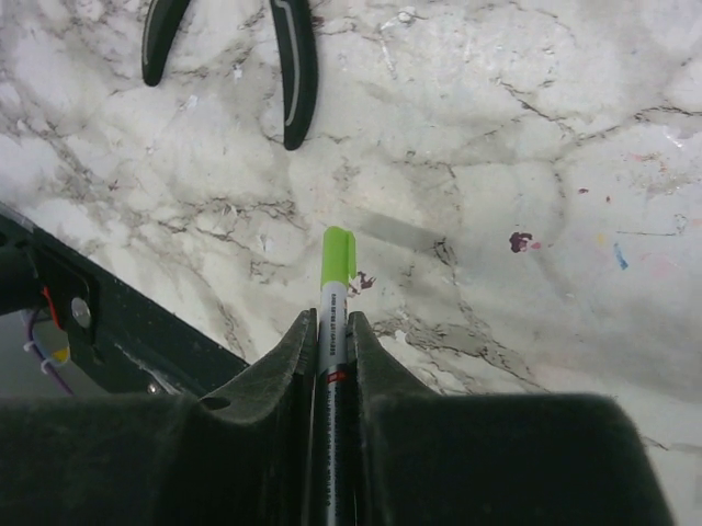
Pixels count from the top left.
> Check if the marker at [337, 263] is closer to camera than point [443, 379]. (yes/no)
yes
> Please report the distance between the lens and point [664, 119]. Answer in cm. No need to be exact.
14 cm
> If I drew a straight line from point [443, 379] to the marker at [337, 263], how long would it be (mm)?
84 mm
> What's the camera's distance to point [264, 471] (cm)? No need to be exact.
6 cm
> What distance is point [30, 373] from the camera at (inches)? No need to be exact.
19 in
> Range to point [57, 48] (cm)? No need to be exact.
31 cm
